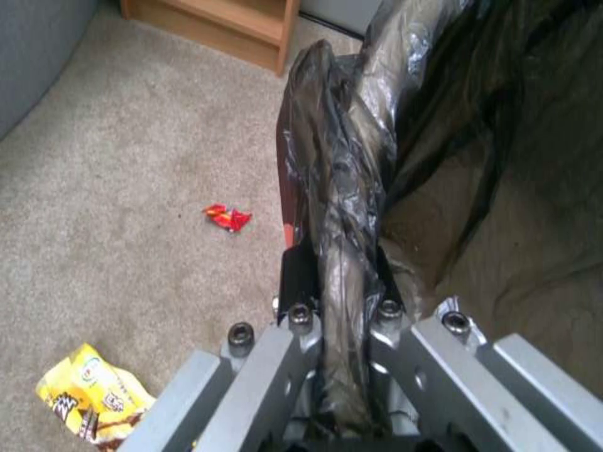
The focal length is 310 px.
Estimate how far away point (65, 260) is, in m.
0.409
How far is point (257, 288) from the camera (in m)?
0.468
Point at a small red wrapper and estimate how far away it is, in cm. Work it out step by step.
Pixel: (227, 216)
Opposite edges: (203, 210), (245, 224)
Apparent span = √((245 − 203)² + (224 − 210)²) = 44 px
Actual span ≈ 7.0 cm
Distance = focal length × actual span ÷ apparent span = 310 × 7.0 ÷ 44 = 49.3 cm
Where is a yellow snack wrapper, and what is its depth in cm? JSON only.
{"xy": [94, 395], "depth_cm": 33.7}
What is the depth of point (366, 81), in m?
0.129
